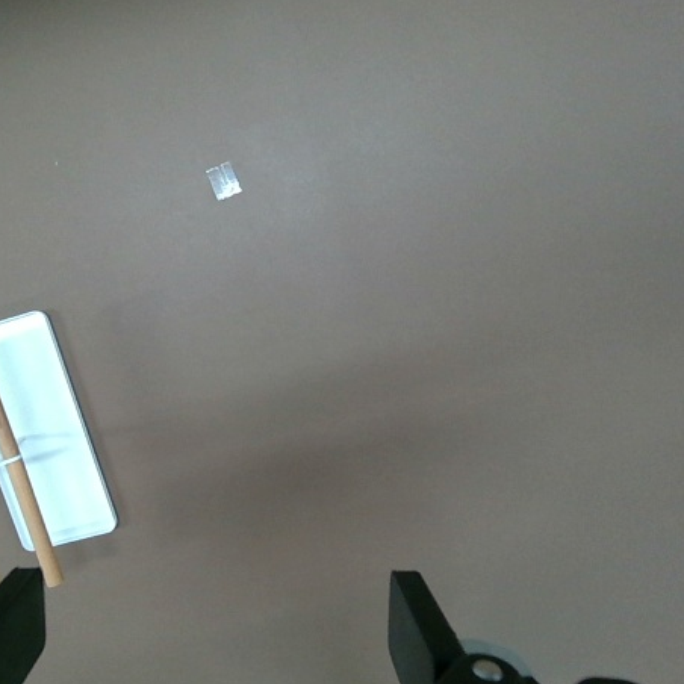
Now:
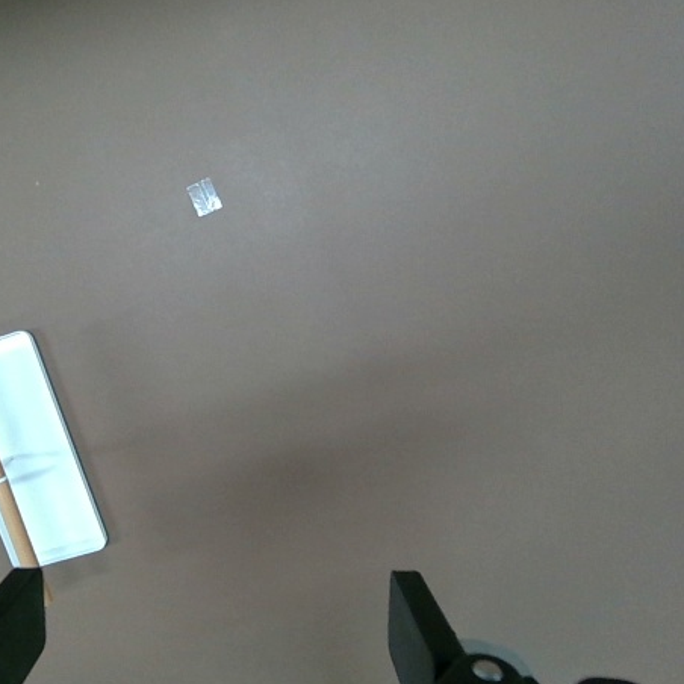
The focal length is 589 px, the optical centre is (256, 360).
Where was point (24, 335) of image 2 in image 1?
[40, 315]
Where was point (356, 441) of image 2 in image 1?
[369, 429]
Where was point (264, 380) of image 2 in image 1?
[278, 366]
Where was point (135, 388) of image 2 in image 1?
[149, 371]
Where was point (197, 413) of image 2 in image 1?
[211, 398]
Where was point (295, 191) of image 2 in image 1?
[315, 177]
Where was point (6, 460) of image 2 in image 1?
[20, 440]
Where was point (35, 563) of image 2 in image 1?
[47, 543]
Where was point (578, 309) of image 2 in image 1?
[595, 302]
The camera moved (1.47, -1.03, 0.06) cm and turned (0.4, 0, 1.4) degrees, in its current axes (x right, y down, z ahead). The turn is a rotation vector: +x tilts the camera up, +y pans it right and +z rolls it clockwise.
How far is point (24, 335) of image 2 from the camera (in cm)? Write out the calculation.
Match in image 1: (40, 315)
Lens distortion: small
Corrected for the turn = (40, 315) rotated by (-0.4, 0, -1.4) degrees = (39, 324)
Disparity in x = 39 - 24 = 15 px
Pixels from centre = 39 - 256 = -217 px
Depth = (focal length * move right - pixels from centre * move ahead) / disparity = (589 * 1.47 - (-217) * 0.06) / 15 = (865.83 - (-13.02)) / 15 = 878.85 / 15 = 58.6 cm
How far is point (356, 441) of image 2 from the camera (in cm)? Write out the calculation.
Match in image 1: (369, 429)
Lens distortion: small
Corrected for the turn = (369, 429) rotated by (-0.4, 0, -1.4) degrees = (371, 430)
Disparity in x = 371 - 356 = 15 px
Pixels from centre = 371 - 256 = 115 px
Depth = (focal length * move right - pixels from centre * move ahead) / disparity = (589 * 1.47 - 115 * 0.06) / 15 = (865.83 - 6.9) / 15 = 858.93 / 15 = 57.3 cm
